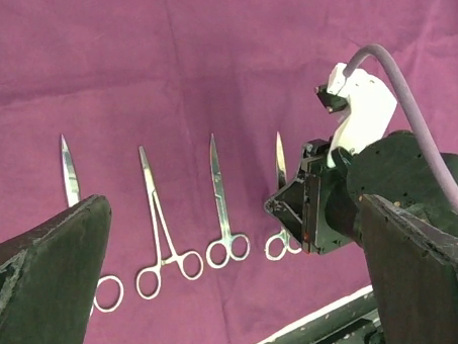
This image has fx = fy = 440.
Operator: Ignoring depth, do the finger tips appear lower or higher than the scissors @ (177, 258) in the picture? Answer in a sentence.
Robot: In the picture, the finger tips appear higher than the scissors @ (177, 258).
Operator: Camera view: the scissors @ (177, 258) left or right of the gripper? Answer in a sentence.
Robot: The answer is left.
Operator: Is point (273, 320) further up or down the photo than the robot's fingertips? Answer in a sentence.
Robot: Point (273, 320) is further down in the photo.
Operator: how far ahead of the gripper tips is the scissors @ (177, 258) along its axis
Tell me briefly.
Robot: About 0.108 meters, forward only.
